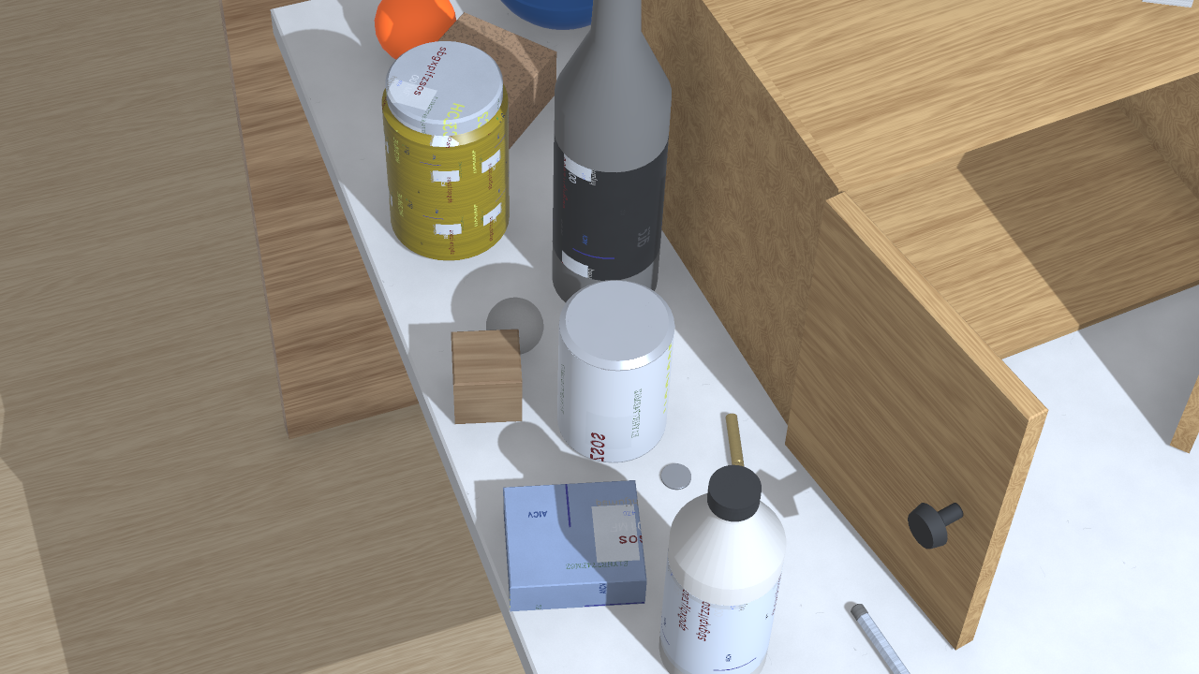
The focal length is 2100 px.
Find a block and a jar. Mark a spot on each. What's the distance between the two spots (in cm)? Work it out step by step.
Block: at (487, 376), depth ~ 139.0 cm
Jar: at (447, 150), depth ~ 141.4 cm
Gap across the image ~ 15.5 cm
Depth gap = 141.4 - 139.0 = 2.4 cm
Total distance = sqrt(gap across the image**2 + depth gap**2) = sqrt(15.5**2 + 2.4**2) = 15.7 cm
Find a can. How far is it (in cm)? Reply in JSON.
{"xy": [614, 370], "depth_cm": 132.1}
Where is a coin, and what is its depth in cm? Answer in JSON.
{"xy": [675, 476], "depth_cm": 139.7}
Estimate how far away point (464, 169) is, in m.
1.432
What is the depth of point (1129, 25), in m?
1.320
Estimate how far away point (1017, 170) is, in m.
1.573
